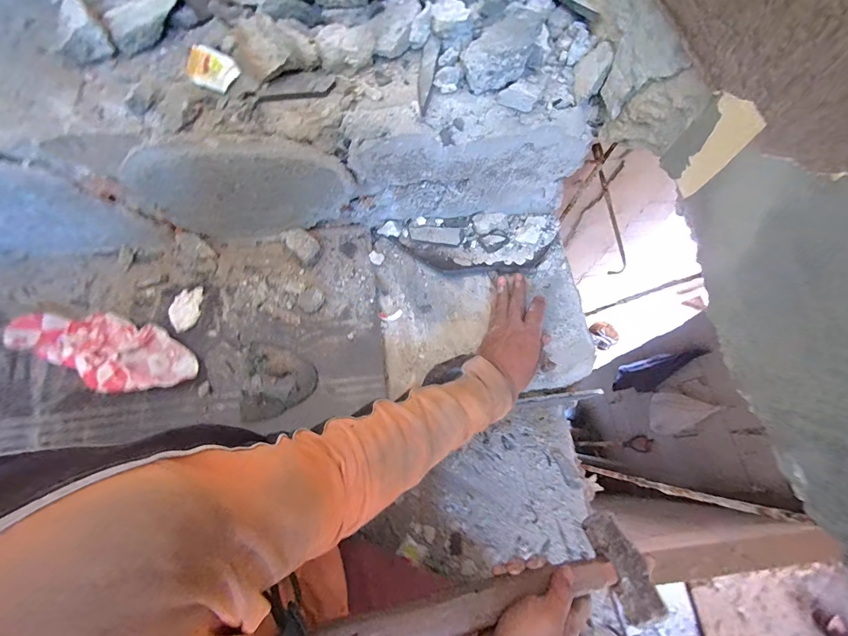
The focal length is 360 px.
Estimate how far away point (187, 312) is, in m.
0.486
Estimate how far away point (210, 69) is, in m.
0.388
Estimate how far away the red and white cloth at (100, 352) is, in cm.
45.2
